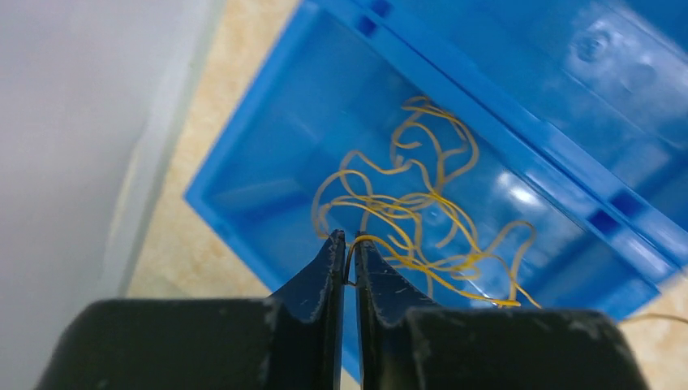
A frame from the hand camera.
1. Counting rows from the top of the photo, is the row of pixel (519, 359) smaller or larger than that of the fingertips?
Larger
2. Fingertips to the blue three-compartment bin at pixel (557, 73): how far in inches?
About 7.5 inches
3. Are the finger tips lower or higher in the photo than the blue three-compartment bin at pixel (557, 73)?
Lower
